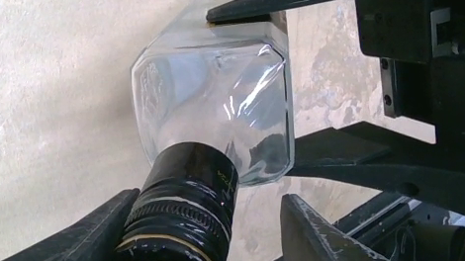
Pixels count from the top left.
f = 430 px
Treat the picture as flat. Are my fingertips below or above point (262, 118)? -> below
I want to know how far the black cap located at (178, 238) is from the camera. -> 11 cm
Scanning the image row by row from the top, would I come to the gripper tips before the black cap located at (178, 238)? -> yes
